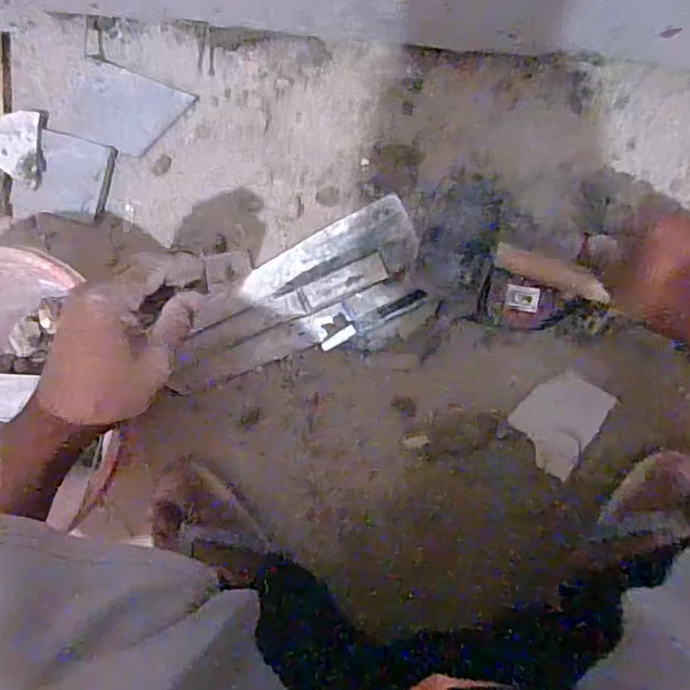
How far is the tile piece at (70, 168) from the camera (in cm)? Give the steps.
Edges: (13, 182), (110, 182)
Real size ≈ 10.1 cm
Size in the image = 110 − 13 = 97 px
Focal length ≈ 610 px
Depth = focal length × real size / size in the image = 610 × 10.1 / 97 = 63.5 cm
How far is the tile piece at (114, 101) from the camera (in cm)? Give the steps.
Edges: (70, 85), (174, 125)
Real size ≈ 11.5 cm
Size in the image = √((174 − 70)² + (125 − 85)²) = 111 px
Depth = focal length × real size / size in the image = 610 × 11.5 / 111 = 63.2 cm
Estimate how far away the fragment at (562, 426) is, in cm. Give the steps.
Edges: (593, 383), (536, 465)
Real size ≈ 9.8 cm
Size in the image = √((593 − 536)² + (465 − 383)²) = 100 px
Depth = focal length × real size / size in the image = 610 × 9.8 / 100 = 59.8 cm
